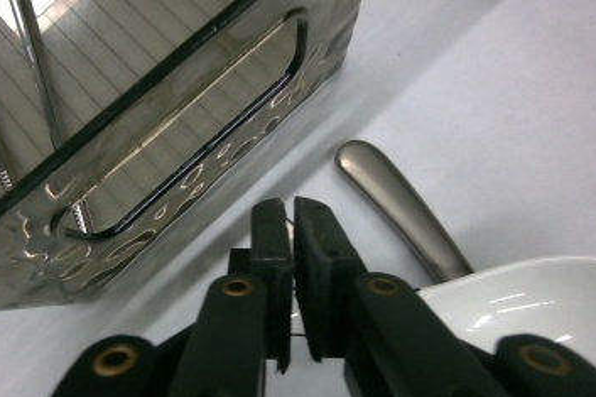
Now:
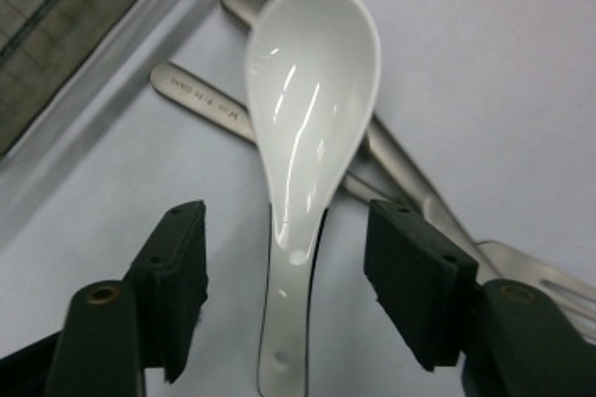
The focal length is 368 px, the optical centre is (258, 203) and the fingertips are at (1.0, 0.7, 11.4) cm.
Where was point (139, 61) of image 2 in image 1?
[247, 204]
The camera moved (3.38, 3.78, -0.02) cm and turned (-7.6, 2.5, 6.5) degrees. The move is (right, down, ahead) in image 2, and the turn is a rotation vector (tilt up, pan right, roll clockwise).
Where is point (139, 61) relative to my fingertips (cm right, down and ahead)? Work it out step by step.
In image 1: (247, 204)
Lens distortion: small
Without the rotation = (247, 204) rotated by (7.6, -2.5, -6.5) degrees = (228, 157)
Parallax in y = 157 - 61 = 96 px
Pixels from centre = 157 - 203 = -46 px
Depth = (focal length * move down - pixels from centre * move ahead) / parallax = (368 * 3.78 - (-46) * (-0.02)) / 96 = (1391.04 - 0.92) / 96 = 1390.12 / 96 = 14.5 cm
Right of the camera = (x - centre x) * depth / focal length = (139 - 258) * 14.5 / 368 = -4.7 cm
Down from the camera = (y - centre y) * depth / focal length = (61 - 203) * 14.5 / 368 = -5.6 cm
From the fingertips = (right, down, depth) - fingertips = (-4.7, -5.6, 14.5) - (1.0, 0.7, 11.4) = (-5.7, -6.3, 3.1) cm
Is that point where the fingertips would close? no
